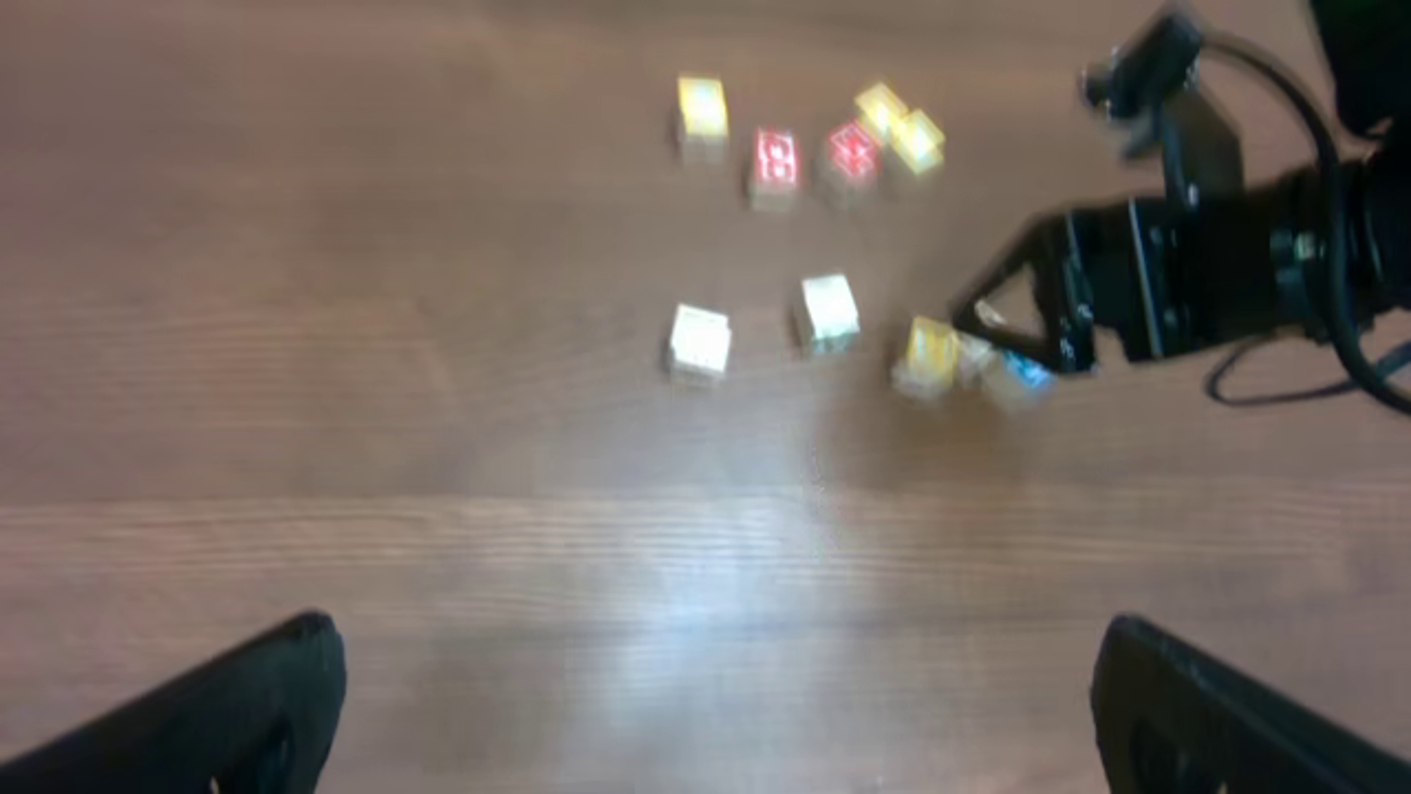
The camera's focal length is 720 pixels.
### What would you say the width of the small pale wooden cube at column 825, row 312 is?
3.7 cm.

